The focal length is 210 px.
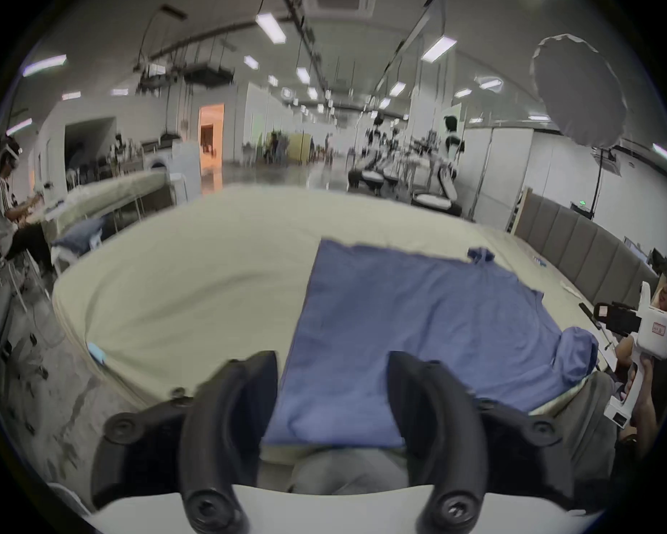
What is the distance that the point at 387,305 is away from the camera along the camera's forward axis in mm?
329

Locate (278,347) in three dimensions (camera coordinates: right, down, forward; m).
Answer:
(-0.068, 0.100, 0.239)

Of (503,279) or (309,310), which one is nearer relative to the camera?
(309,310)

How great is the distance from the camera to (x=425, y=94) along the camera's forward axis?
13.666 feet

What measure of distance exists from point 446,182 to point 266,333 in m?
2.96

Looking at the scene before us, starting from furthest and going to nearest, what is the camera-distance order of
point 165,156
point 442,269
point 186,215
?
point 165,156, point 186,215, point 442,269

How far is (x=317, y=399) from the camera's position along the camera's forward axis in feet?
0.61

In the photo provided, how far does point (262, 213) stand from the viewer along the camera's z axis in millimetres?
662

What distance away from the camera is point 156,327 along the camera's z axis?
0.21 m

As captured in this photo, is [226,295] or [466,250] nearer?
[226,295]

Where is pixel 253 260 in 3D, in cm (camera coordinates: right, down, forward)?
(-16.5, -1.3, 40.1)

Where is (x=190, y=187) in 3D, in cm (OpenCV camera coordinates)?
(-184.3, -102.3, 209.2)

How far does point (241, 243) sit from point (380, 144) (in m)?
3.85

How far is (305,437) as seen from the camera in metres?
0.15

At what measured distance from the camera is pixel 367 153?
3575 mm

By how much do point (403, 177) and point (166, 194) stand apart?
4.69m

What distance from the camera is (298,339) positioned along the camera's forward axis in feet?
0.83

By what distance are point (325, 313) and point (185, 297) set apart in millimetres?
233

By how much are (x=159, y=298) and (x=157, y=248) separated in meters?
0.23

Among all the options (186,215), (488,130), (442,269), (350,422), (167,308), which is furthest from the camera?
(488,130)

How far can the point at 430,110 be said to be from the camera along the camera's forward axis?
440.2cm

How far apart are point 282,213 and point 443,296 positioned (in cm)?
55.3

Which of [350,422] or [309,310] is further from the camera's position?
[309,310]
